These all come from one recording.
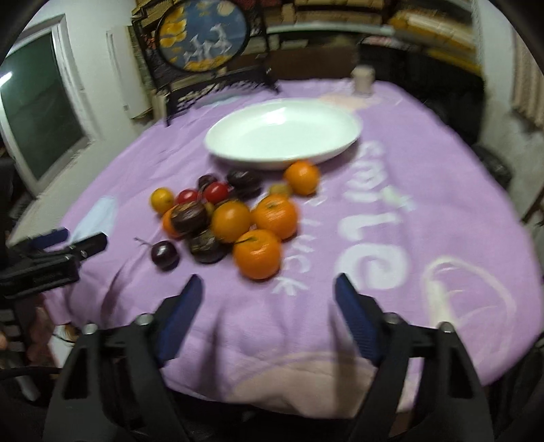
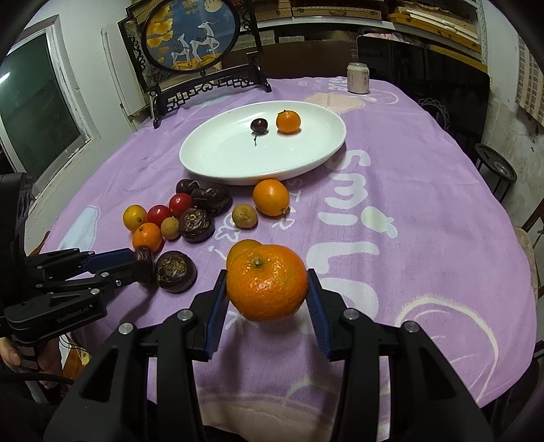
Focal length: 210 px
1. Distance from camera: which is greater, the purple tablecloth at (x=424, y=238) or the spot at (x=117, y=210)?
the spot at (x=117, y=210)
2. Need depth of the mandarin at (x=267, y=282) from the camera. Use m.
0.096 meters
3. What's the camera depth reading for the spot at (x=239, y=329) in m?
0.144 meters
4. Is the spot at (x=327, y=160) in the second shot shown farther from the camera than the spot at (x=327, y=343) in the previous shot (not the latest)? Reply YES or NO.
YES
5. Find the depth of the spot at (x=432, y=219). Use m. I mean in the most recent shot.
0.175 meters
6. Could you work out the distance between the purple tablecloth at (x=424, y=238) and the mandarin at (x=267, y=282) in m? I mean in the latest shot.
0.169 meters
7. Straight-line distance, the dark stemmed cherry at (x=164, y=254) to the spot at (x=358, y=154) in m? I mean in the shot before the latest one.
0.274 meters
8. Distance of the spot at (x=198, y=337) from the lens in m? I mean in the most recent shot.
0.067 meters
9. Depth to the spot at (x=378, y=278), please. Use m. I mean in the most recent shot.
0.151 meters
